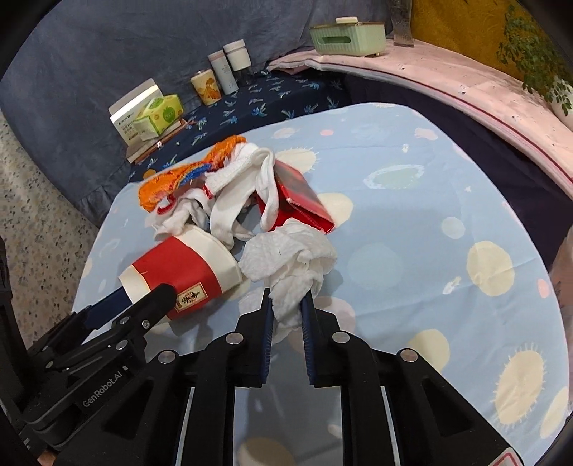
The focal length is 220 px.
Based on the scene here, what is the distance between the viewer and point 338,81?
54.4 centimetres

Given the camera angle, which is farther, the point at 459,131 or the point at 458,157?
the point at 459,131

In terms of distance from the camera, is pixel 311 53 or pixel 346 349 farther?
pixel 311 53

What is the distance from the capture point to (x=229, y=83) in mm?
667

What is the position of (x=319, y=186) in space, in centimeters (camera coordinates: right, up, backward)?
(3.2, 5.6, -22.3)

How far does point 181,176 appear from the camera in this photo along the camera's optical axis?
0.182 meters

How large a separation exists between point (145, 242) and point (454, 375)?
1.183ft

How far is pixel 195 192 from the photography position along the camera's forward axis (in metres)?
0.187

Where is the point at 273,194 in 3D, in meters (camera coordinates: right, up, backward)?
(-0.011, 0.036, -0.167)

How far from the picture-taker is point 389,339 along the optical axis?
12.7cm

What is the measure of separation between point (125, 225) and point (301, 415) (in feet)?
1.264

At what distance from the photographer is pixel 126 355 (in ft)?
0.231

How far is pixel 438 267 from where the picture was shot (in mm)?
143

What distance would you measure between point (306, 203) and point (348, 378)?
139 millimetres

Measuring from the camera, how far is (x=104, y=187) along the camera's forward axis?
621 mm

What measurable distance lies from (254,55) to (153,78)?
40.4 cm

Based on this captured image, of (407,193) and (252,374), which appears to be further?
(407,193)
